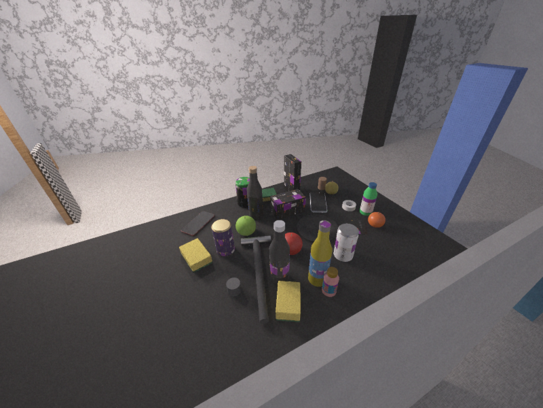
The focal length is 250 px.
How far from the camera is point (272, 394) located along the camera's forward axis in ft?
0.569

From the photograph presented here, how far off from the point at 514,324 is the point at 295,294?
5.048 feet

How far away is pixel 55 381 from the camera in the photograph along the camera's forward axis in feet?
1.927

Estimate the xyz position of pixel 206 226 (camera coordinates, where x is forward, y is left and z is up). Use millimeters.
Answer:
(1019, 267, -93)

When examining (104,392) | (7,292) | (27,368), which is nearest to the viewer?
(104,392)

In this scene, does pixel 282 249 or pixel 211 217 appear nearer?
pixel 282 249

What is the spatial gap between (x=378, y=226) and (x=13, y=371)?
3.763ft

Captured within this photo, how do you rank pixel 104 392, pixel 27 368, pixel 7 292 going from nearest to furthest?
pixel 104 392 < pixel 27 368 < pixel 7 292

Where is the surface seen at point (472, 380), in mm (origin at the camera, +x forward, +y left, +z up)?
(1199, -966, -846)

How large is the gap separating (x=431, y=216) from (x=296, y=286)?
155.6cm

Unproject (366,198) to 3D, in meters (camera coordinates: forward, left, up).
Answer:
(1.009, -0.385, 0.023)

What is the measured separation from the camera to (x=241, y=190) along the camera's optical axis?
105.3 cm

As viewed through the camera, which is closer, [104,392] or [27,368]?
[104,392]

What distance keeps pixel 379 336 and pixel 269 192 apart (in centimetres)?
96.2

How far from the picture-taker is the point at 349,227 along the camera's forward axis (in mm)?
814

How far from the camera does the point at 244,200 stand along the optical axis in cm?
108.5

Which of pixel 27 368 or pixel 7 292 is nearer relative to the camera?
pixel 27 368

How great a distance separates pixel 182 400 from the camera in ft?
1.811

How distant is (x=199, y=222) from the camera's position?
1.031 meters

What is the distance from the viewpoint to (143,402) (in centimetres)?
55.0

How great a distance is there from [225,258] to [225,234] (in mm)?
104

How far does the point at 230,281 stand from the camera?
2.495 ft

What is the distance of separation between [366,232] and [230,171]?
218.7cm
